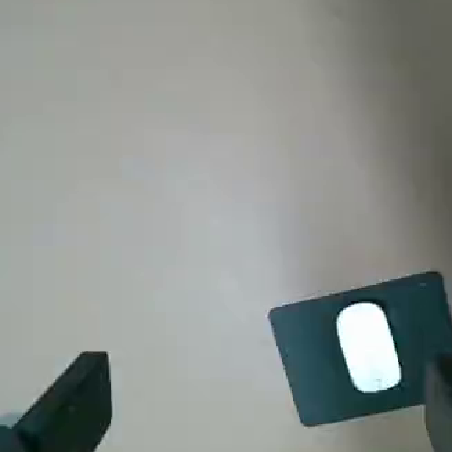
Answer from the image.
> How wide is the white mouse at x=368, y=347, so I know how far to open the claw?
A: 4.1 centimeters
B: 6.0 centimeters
B
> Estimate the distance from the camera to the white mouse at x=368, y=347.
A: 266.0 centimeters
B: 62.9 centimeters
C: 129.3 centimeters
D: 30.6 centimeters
B
